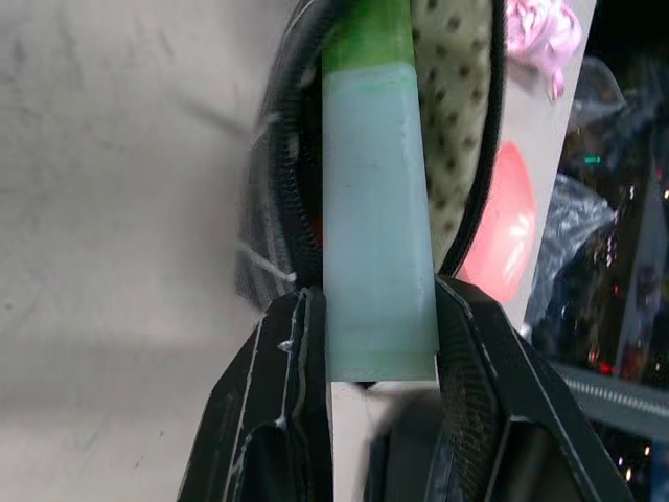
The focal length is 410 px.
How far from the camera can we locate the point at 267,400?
2.40 inches

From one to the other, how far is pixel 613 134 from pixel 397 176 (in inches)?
39.21

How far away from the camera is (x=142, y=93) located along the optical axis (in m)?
0.176

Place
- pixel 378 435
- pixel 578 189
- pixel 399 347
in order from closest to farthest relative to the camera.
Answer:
pixel 399 347, pixel 378 435, pixel 578 189

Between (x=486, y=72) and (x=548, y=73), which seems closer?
(x=486, y=72)

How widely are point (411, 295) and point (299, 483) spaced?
4.4 cm

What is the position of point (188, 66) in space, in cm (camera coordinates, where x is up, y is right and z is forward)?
(8.7, -6.6, 19.1)

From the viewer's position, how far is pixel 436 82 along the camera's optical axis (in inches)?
5.04

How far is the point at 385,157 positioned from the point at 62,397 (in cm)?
16.0

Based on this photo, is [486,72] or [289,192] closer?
[289,192]

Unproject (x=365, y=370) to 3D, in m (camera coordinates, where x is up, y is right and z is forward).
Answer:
(-0.025, 0.008, 0.087)

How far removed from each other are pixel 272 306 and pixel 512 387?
0.154 ft

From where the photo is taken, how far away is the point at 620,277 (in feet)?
2.940

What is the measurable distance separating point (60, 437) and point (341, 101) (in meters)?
0.171

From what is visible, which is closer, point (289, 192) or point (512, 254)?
point (289, 192)

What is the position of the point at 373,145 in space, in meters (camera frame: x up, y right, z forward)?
(0.026, 0.011, 0.099)

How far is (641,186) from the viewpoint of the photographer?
2.998ft

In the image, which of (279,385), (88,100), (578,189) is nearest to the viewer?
(279,385)

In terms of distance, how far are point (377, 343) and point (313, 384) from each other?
0.083 ft

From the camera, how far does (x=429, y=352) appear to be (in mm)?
86

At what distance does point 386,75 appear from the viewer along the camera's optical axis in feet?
0.337

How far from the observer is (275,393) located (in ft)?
0.202

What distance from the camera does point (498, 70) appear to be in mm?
125
